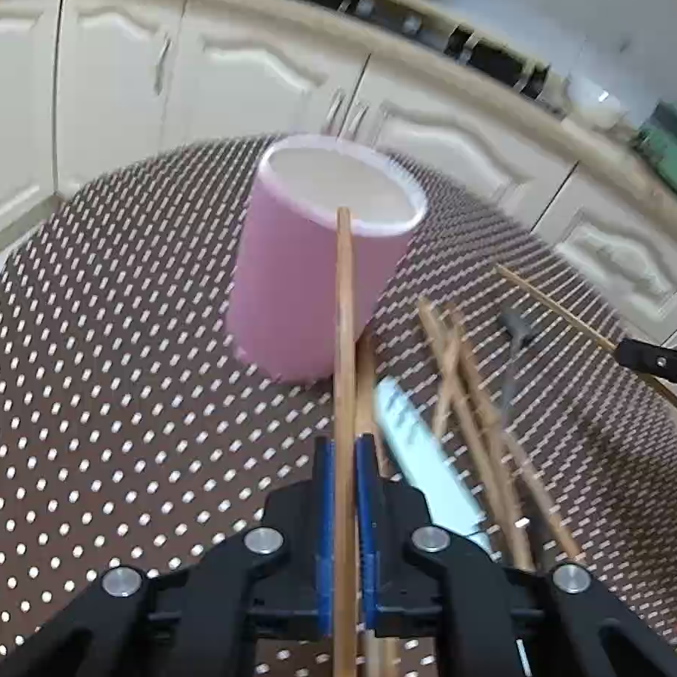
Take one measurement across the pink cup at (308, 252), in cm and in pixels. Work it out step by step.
Real span: about 13.5 cm
Edges: (251, 362), (364, 146)
Span in pixels = sqrt((364 - 251)^2 + (362 - 146)^2) = 244 px
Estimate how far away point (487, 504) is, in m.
0.24
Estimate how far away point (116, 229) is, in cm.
28.8
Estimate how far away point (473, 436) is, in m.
0.27
